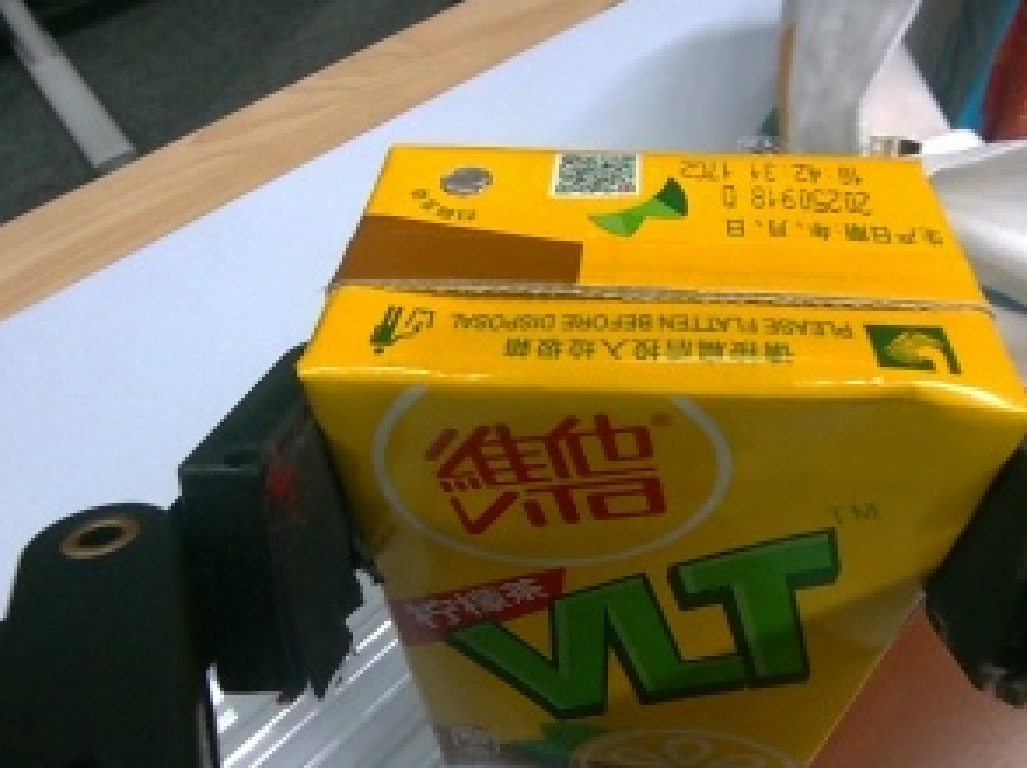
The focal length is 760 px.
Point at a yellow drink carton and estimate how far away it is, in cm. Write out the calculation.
Location: (658, 514)
Edge pixels: (334, 454), (997, 474)
Apparent size = sqrt((997 - 334)^2 + (474 - 454)^2) = 663 px
Real size: about 6.7 cm
Distance = focal length * real size / apparent size = 760 * 6.7 / 663 = 7.7 cm
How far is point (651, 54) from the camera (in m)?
0.37
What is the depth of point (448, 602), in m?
0.10
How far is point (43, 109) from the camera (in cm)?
134.5
